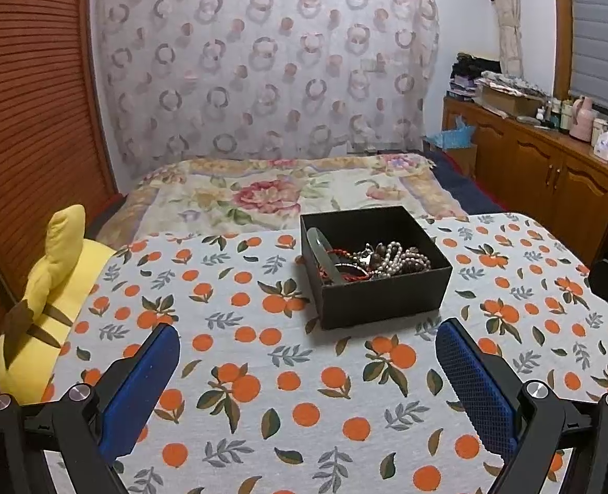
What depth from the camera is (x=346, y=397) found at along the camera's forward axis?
237 millimetres

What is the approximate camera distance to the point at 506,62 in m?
1.57

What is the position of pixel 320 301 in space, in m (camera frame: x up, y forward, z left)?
(-0.051, 0.292, -0.015)

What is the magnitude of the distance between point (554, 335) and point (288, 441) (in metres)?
0.29

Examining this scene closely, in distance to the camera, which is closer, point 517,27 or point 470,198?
point 470,198

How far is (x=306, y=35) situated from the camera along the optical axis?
5.672 ft

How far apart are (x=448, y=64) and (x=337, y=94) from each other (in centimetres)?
89.2

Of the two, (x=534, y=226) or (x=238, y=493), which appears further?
(x=534, y=226)

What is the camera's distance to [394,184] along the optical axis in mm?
1260

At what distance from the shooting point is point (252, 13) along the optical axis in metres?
1.61

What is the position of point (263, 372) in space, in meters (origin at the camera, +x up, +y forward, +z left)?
(-0.108, 0.259, 0.034)

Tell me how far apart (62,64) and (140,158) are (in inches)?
53.01

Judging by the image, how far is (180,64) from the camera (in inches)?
67.55

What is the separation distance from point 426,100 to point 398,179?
1203 mm

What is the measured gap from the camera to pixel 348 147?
7.174 ft

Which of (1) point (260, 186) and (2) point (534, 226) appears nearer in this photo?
(2) point (534, 226)

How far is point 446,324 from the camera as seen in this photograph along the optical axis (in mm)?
103

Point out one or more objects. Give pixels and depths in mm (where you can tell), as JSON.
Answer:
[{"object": "yellow plush toy", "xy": [49, 291], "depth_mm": 438}, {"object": "green bangle", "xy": [317, 244]}, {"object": "black open box", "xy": [382, 296], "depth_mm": 282}, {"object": "floral bedspread", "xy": [288, 192], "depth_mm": 1211}, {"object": "orange-print cloth", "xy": [299, 416], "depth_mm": 224}]
